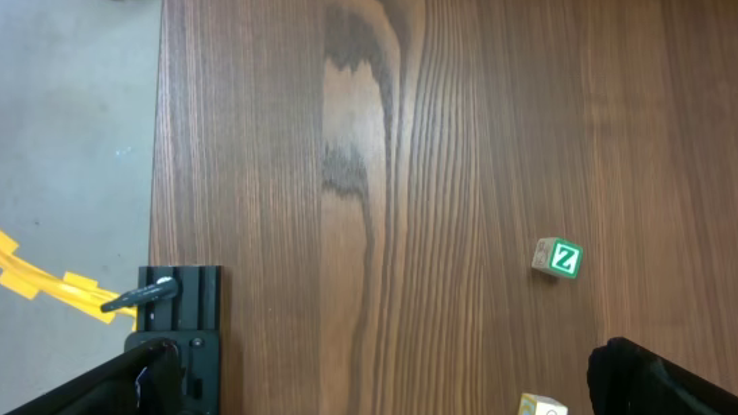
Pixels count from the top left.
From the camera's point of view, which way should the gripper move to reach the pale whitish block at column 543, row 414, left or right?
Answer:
right
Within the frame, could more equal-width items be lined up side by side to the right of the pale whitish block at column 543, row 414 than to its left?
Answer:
no
